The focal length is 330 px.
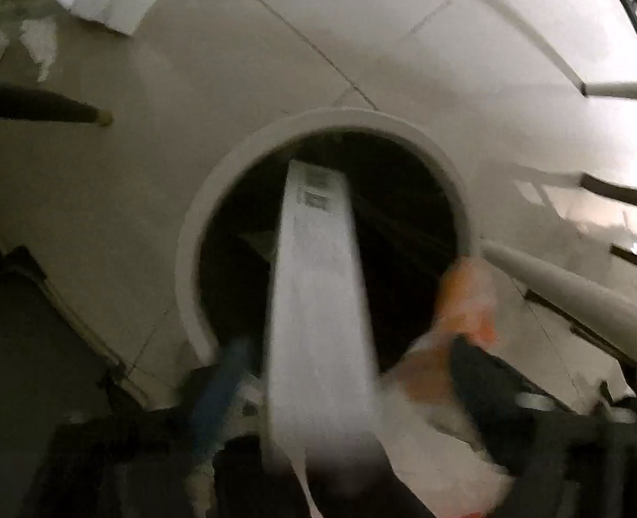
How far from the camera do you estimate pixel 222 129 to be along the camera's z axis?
442 mm

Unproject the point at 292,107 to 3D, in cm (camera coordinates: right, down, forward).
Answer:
(-4.3, -23.3, 45.9)

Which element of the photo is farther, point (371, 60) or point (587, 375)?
point (587, 375)

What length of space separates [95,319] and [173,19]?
50.8 cm

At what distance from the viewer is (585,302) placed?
36.9 centimetres

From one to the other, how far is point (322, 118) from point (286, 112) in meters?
0.29

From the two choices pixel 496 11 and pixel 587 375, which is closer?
pixel 496 11

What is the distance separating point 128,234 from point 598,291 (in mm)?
730

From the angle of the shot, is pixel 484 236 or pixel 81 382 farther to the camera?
pixel 484 236

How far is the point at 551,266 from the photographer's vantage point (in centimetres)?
45.3

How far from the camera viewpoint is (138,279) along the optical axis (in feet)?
1.53

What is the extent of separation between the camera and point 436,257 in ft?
1.02

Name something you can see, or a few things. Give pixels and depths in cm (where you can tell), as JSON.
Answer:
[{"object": "pale tiled floor", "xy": [290, 21], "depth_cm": 41.4}, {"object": "long white carton", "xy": [316, 292]}, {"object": "round white trash bin", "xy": [195, 228], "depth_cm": 20.0}]

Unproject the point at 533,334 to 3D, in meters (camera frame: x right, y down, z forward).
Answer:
(0.635, 0.231, 0.790)

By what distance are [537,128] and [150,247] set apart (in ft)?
2.80

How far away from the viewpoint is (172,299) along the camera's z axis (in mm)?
490

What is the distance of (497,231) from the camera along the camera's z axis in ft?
2.10

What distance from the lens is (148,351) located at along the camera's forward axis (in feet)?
1.65
